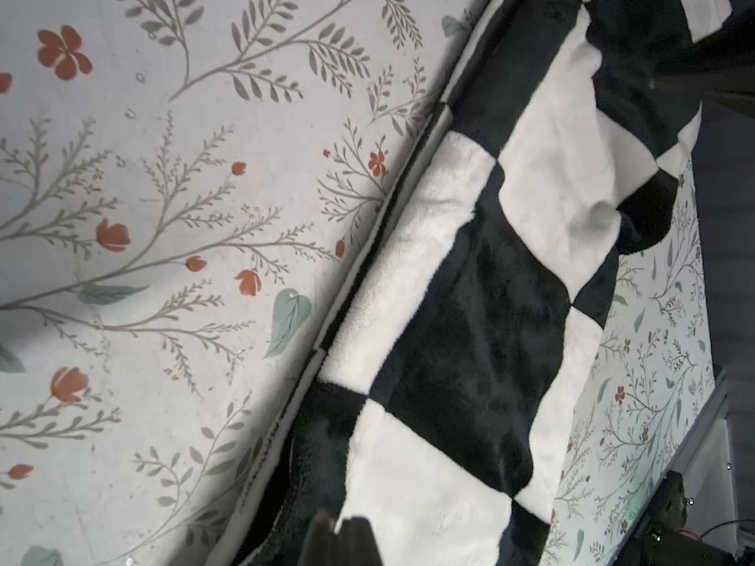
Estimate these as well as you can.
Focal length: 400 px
* **the pillowcase at (474, 328) distance (gripper tips):** 16.6 centimetres
